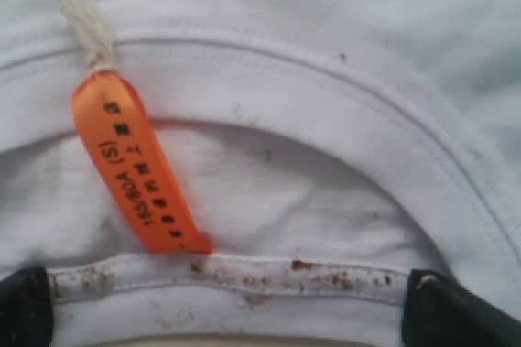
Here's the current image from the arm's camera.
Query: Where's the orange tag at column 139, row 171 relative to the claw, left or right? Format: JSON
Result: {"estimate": "left"}
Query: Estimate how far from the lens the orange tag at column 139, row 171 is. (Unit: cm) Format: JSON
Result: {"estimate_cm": 9.3}
